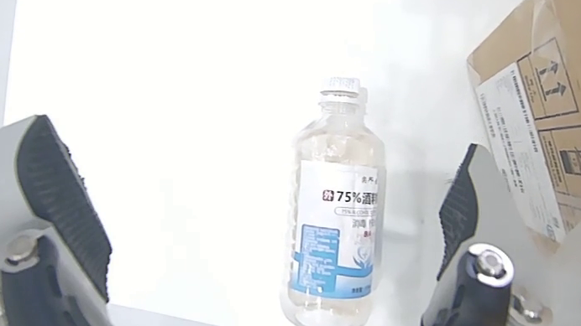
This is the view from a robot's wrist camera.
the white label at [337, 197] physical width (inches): 2.2
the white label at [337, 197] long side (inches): 3.5
